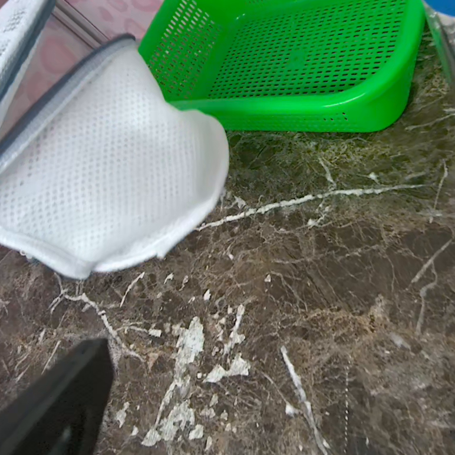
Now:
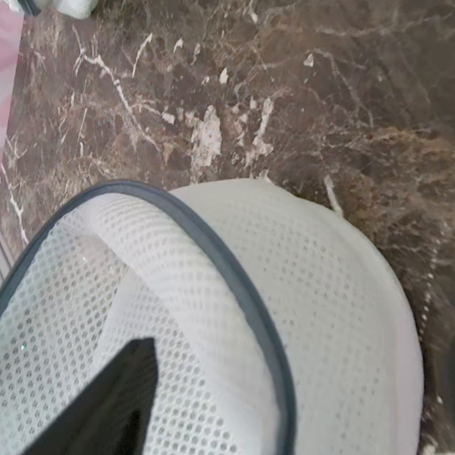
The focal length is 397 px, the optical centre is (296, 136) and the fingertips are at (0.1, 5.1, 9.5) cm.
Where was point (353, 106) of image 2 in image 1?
[296, 301]
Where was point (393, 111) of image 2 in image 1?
[317, 300]
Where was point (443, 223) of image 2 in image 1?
[349, 356]
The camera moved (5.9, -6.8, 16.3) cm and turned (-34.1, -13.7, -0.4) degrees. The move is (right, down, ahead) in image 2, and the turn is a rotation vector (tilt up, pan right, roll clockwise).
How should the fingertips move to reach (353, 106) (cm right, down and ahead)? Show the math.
Match in image 1: (296, 301)
Lens distortion: small, but non-square pixels can throw off triangulation
Depth by eye ≈ 19.0 cm
Right of the camera ≈ 2.8 cm
Down from the camera ≈ -1.3 cm
Offset = (right, down, depth) − fingertips = (2.8, -1.3, 19.0) − (0.1, 5.1, 9.5) = (2.7, -6.4, 9.5) cm
If I closed now, would that point be between the fingertips? no
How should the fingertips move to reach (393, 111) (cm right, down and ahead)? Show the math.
Match in image 1: (317, 300)
Lens distortion: small, but non-square pixels can throw off triangulation
Depth by eye ≈ 17.6 cm
Right of the camera = (x − centre x) × depth ÷ focal length = (393 − 296) × 17.6 ÷ 397 = 4.3 cm
Down from the camera = (y − centre y) × depth ÷ focal length = (111 − 136) × 17.6 ÷ 397 = -1.1 cm
Offset = (right, down, depth) − fingertips = (4.3, -1.1, 17.6) − (0.1, 5.1, 9.5) = (4.2, -6.2, 8.1) cm
If I closed now, would that point be between the fingertips? no
